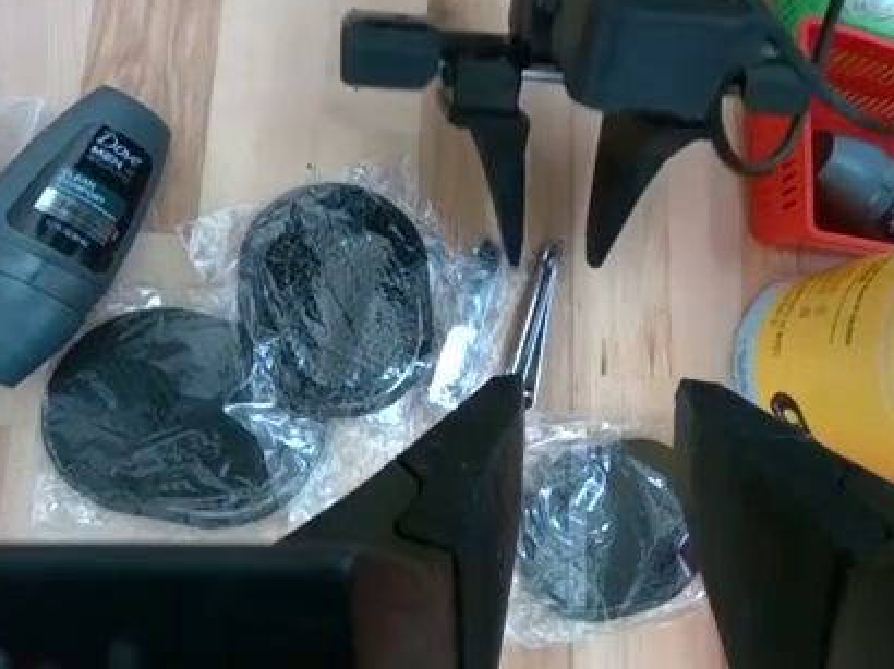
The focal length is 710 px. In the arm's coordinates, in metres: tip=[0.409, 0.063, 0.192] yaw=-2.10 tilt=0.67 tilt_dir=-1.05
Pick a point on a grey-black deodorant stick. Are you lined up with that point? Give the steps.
Grey-black deodorant stick: at (42, 236)
Spot straight below the gripper: (381, 421)
Offset right in the image ≈ -0.117 m
Offset up in the image ≈ 0.056 m
Image right, in the arm's axes = (cos(yaw), sin(yaw)) = (cos(-2.10), sin(-2.10)) = (-0.505, -0.863)
Image up, in the arm's axes = (-sin(yaw), cos(yaw)) = (0.863, -0.505)
Move = offset right × image right + offset up × image up = -0.117 × (-0.505, -0.863) + 0.056 × (0.863, -0.505) = (0.107, 0.073) m
Goal = tip + move = (0.409, 0.063) + (0.107, 0.073) = (0.516, 0.136) m
Length of the move = √(0.107² + 0.073²) = 0.130 m
Lined up (within 0.02 m)? 0.130 ≥ 0.02, so no
